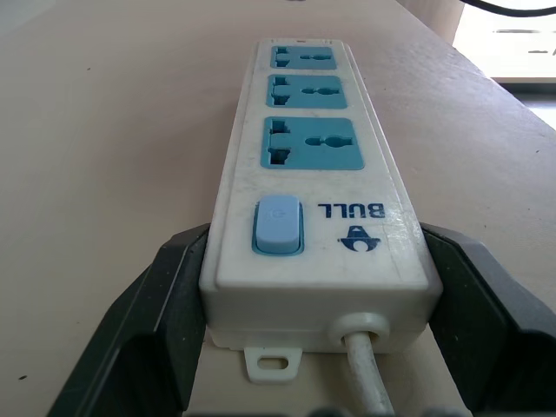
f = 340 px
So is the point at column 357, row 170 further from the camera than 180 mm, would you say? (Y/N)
N.
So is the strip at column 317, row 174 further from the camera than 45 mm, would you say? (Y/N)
Y.
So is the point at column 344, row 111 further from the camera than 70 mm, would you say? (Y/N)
Y.
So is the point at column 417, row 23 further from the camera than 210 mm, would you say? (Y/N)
Y.
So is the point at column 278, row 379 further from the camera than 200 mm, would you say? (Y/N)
N.
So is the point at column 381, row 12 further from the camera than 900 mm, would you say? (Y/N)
N.
